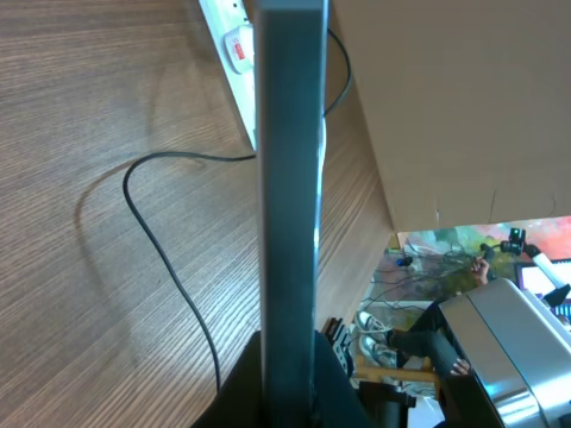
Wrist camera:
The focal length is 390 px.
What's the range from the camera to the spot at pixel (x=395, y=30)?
Around 0.746 metres

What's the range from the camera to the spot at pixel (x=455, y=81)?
Around 0.743 metres

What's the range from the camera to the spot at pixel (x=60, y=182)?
Around 0.307 metres

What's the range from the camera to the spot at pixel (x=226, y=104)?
Around 0.481 metres

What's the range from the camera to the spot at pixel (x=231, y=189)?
Around 0.473 metres

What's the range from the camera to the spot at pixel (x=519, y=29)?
Around 0.658 metres

